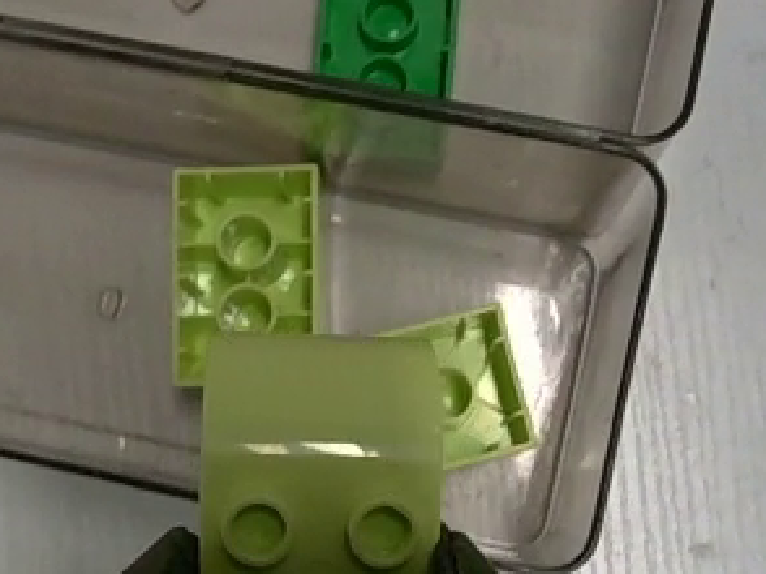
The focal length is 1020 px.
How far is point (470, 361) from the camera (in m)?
0.221
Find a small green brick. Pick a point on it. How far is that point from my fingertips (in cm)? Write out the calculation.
Where the fingertips would meet: at (319, 557), depth ≈ 14.9 cm
Small green brick: at (248, 220), depth ≈ 22.2 cm
Ahead = object depth − fingertip depth = 22.2 − 14.9 = 7.3 cm
Right of the fingertips ≈ -1.8 cm
Down from the fingertips ≈ -6.5 cm
Straight-line distance = √(ahead² + right² + down²) = √(7.3² + (-1.8)² + (-6.5)²) = 9.9 cm
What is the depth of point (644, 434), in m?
0.237
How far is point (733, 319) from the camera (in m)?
0.238
